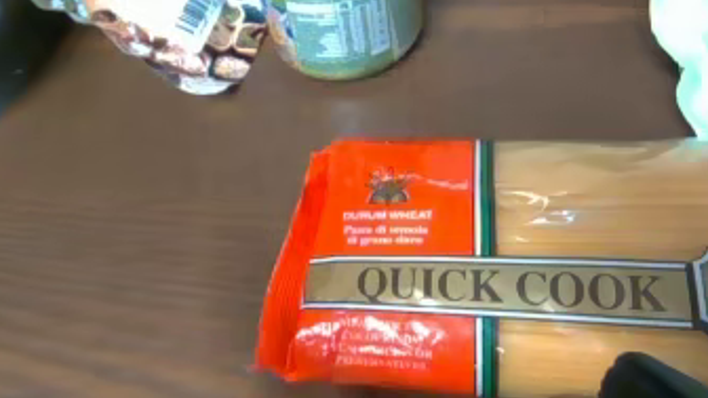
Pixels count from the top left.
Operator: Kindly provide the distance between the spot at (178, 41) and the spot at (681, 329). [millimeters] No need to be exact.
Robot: 225
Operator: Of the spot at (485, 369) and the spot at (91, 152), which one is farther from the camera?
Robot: spot at (91, 152)
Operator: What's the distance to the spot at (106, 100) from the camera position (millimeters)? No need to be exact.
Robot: 309
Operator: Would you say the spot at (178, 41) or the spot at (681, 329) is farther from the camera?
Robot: spot at (178, 41)
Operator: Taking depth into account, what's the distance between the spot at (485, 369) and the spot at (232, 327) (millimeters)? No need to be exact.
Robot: 86
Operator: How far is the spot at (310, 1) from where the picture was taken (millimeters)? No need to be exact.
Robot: 262
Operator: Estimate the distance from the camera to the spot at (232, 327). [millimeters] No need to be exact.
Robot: 236
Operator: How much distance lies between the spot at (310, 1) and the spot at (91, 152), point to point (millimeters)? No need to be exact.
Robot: 118
